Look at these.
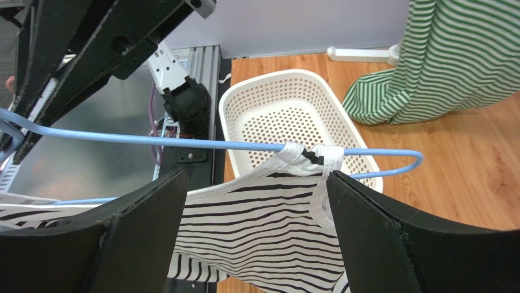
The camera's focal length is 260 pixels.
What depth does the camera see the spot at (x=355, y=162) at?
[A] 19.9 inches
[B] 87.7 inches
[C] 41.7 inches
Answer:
A
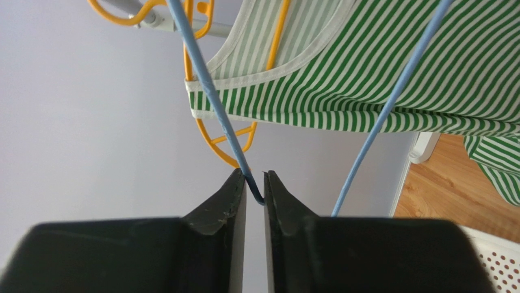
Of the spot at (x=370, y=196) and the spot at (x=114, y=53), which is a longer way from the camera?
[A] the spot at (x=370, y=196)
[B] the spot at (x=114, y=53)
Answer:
A
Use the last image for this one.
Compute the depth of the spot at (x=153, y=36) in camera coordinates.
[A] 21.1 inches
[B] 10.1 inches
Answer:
A
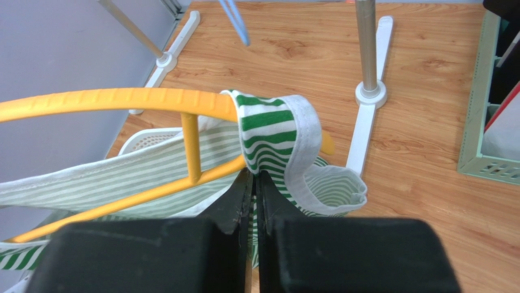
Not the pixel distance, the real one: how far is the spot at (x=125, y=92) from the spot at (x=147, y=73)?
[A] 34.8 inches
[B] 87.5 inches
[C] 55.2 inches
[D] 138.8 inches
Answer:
A
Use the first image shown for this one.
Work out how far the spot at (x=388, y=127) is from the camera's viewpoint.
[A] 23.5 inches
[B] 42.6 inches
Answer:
A
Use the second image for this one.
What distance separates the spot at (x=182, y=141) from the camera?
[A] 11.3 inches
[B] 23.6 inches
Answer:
B
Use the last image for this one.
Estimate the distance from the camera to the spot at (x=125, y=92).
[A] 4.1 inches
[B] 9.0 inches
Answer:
A
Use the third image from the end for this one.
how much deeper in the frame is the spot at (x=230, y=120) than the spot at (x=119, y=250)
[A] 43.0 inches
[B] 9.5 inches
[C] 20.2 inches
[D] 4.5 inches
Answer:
C
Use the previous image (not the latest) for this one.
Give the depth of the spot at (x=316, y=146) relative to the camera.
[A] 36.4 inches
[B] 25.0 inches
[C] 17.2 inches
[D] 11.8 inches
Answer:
B
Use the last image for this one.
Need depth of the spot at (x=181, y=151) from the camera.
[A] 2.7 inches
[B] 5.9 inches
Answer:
B
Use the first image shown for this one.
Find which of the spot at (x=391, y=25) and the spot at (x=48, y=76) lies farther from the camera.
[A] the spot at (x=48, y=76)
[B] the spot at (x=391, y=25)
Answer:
B
